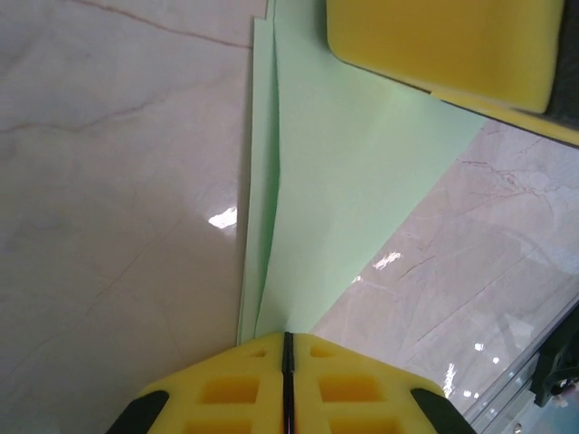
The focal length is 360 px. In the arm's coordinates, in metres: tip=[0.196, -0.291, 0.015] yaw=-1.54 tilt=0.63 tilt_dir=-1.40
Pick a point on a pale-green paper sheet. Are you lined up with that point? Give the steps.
Pale-green paper sheet: at (353, 145)
Spot straight below the gripper: (282, 347)
Gap right in the picture: about 0.021 m
Gap up in the picture: about 0.051 m
Picture right, in the arm's axes = (cos(yaw), sin(yaw)) = (cos(-1.54), sin(-1.54)) = (0.031, -1.000)
Picture up, in the arm's axes = (-sin(yaw), cos(yaw)) = (1.000, 0.031)
Move = gap right * picture right + gap up * picture up = 0.021 * (0.031, -1.000) + 0.051 * (1.000, 0.031) = (0.052, -0.019) m
Target = tip + move = (0.196, -0.291) + (0.052, -0.019) = (0.248, -0.310) m
Distance to move = sqrt(0.052^2 + (-0.019)^2) = 0.055 m
Lined up (within 0.02 m)? 0.055 >= 0.02, so no
